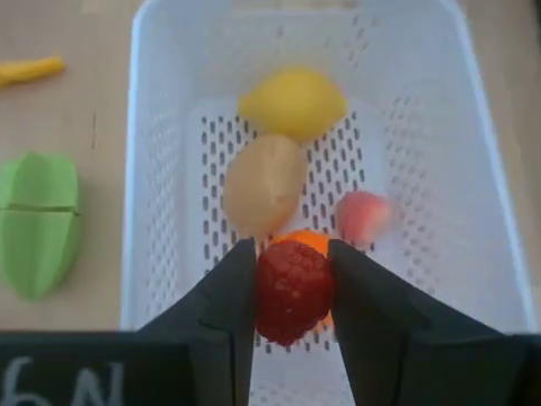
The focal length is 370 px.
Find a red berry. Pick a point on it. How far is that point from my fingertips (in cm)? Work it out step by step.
Where the fingertips would meet: pixel (284, 264), depth ≈ 10.9 cm
Red berry: pixel (293, 276), depth ≈ 9.3 cm
Ahead = object depth − fingertip depth = 9.3 − 10.9 = -1.6 cm
Right of the fingertips ≈ 0.1 cm
Down from the fingertips ≈ 0.1 cm
Straight-line distance = √(ahead² + right² + down²) = √((-1.6)² + 0.1² + 0.1²) = 1.6 cm
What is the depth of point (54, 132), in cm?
23.8
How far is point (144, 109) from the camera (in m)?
0.158
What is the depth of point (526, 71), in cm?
26.5
